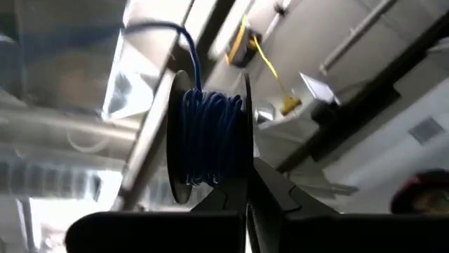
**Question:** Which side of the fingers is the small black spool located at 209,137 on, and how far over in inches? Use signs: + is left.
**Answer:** 0.7

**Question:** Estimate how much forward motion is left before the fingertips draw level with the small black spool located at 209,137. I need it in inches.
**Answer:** 0.3

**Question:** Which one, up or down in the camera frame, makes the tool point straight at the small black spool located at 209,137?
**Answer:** up

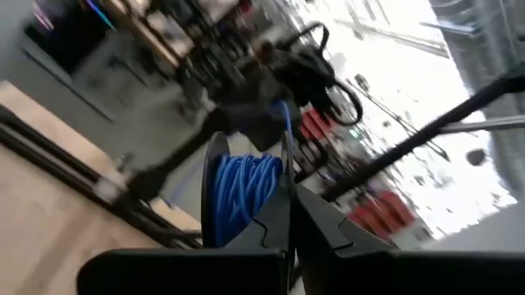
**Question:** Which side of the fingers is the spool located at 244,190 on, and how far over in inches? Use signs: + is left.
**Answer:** 0.7

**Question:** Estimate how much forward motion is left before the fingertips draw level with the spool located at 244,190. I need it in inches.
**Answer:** 0.2

